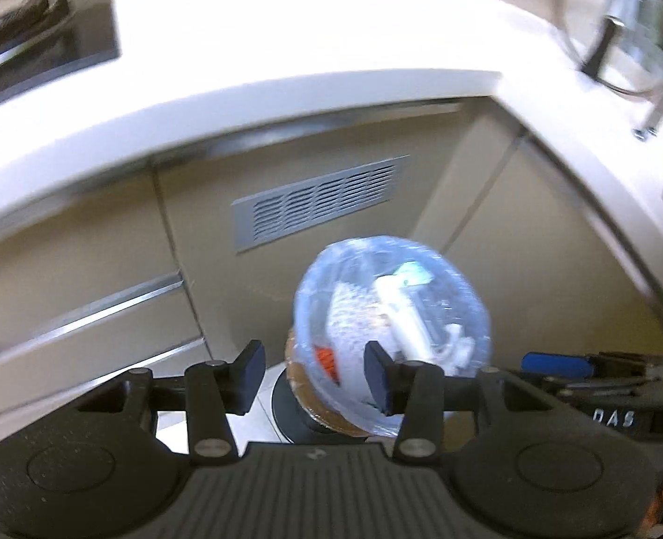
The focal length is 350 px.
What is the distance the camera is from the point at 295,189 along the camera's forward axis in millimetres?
352

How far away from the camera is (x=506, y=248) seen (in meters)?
0.456

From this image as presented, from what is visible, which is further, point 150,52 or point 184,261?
point 184,261

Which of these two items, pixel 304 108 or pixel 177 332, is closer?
pixel 304 108

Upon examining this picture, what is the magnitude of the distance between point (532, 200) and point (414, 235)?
10.28 inches

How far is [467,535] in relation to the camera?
0.038 m

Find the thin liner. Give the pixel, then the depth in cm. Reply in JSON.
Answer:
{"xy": [474, 308], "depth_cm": 43.3}

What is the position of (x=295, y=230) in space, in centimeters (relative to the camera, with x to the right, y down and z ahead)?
(-4.3, -4.6, 41.2)

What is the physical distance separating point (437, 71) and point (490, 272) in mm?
321

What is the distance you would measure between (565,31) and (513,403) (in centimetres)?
98.7

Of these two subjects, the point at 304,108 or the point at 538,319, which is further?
the point at 538,319

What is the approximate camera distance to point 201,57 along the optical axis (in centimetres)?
21.7

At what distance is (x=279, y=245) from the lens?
419mm

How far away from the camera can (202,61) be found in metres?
0.214

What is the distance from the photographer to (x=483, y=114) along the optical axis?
15.85 inches

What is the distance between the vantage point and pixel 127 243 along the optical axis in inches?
10.78

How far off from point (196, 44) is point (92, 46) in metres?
0.108

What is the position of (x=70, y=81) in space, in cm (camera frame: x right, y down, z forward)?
(-20.0, -14.5, 18.4)
